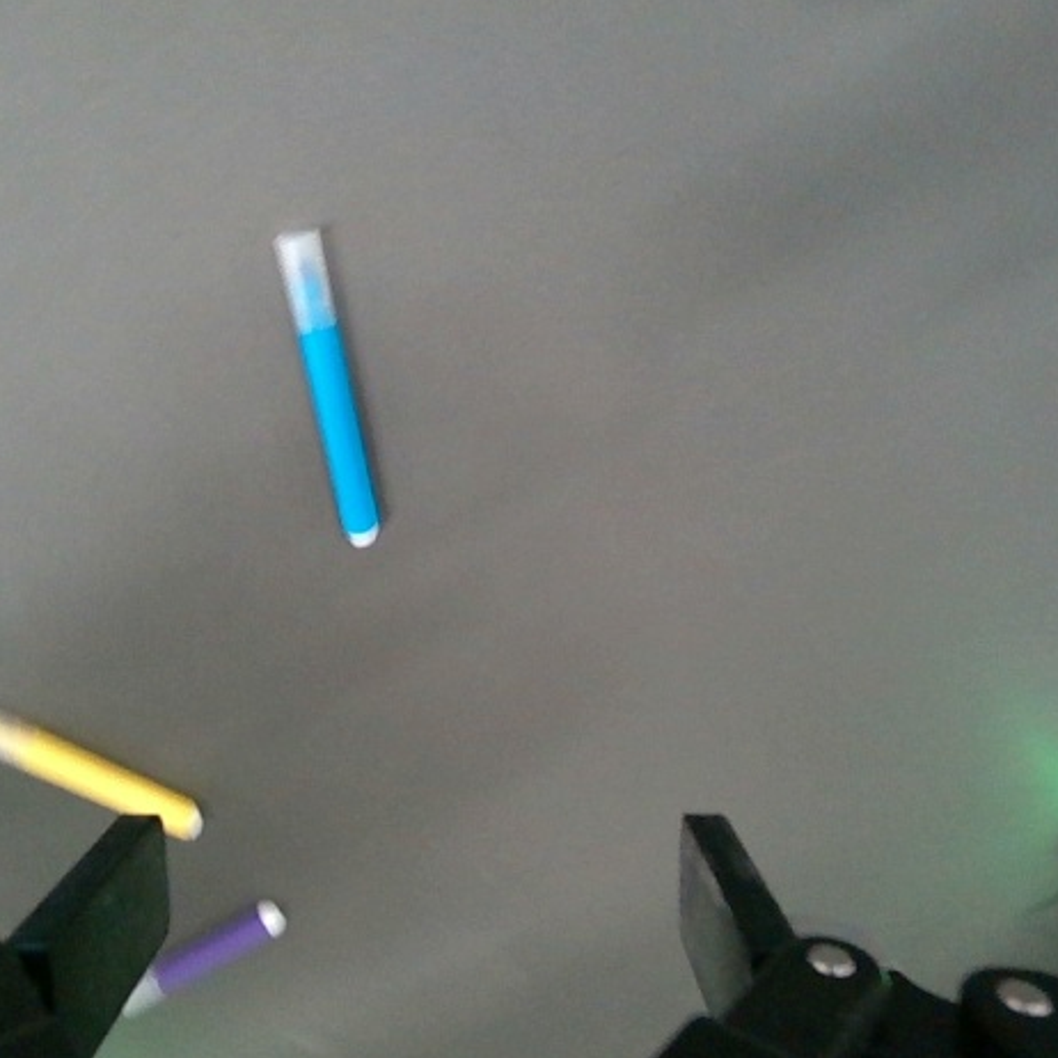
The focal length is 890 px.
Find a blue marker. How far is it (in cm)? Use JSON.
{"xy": [303, 257], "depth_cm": 32.7}
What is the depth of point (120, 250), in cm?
32.2
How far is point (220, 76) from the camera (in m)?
0.294
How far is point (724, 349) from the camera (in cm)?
36.2
